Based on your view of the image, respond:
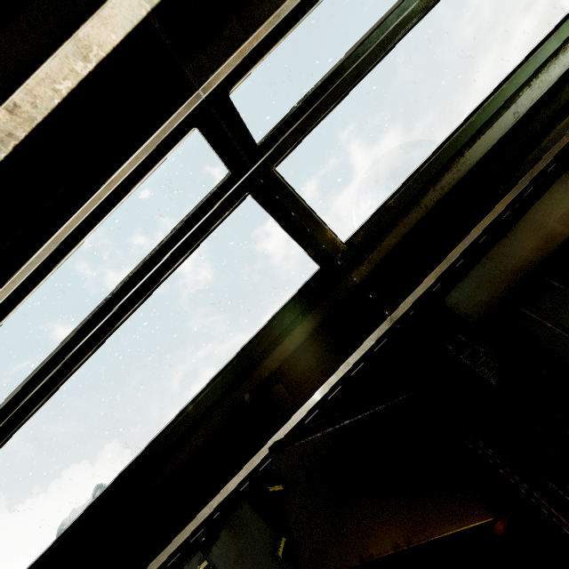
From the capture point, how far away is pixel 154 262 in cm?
150

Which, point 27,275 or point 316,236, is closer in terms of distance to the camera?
point 27,275

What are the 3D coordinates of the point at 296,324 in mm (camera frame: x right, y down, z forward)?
(71, 235, 1687)

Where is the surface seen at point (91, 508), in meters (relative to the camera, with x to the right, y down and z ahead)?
(-1.12, 1.30, 1.64)

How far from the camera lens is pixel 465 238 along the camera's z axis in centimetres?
178

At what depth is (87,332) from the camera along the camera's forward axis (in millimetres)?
1499

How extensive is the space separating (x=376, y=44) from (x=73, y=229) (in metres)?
1.79

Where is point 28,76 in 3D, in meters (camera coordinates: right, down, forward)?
(-0.78, -0.63, 0.87)

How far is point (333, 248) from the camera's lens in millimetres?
1659

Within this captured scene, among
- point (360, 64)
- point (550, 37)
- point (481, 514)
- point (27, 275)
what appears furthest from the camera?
point (550, 37)

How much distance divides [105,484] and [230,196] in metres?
57.5

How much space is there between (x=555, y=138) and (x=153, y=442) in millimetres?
3066

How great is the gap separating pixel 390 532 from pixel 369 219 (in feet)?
5.29

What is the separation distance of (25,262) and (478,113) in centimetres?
244

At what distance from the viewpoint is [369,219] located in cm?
167

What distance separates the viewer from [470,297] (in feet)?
5.55

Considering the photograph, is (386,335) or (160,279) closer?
(160,279)

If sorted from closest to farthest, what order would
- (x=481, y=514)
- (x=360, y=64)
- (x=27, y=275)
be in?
(x=27, y=275)
(x=481, y=514)
(x=360, y=64)

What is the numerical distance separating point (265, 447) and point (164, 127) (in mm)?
1792

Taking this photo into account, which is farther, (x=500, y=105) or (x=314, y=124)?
(x=500, y=105)

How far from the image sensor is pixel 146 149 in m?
1.17

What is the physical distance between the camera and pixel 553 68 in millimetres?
1722

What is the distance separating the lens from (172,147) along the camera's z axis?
4.02ft
